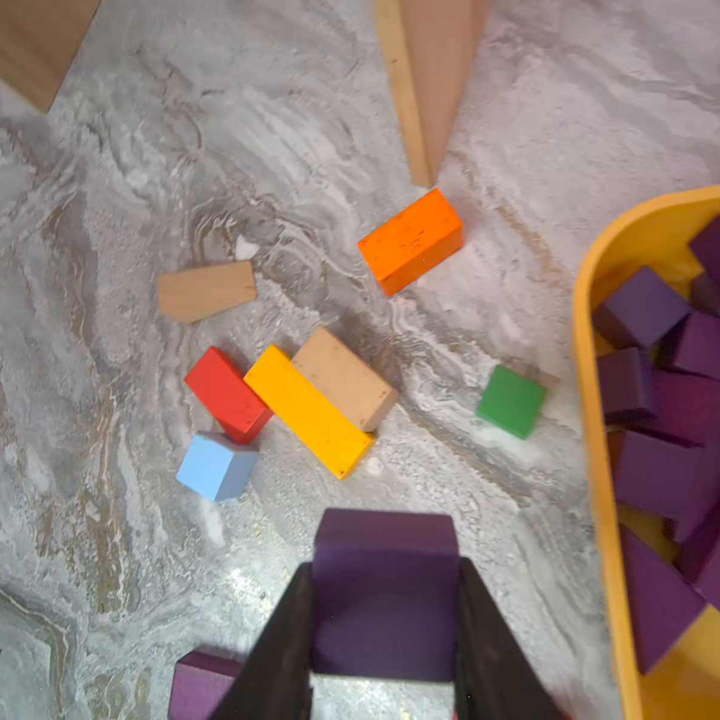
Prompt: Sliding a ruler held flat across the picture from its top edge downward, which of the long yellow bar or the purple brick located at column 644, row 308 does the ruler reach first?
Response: the purple brick

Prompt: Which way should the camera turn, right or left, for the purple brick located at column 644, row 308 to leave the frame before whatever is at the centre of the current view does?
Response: left

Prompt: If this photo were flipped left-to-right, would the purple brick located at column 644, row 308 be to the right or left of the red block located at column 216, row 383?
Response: left

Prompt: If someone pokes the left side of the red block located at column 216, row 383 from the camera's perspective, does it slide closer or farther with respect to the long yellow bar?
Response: closer

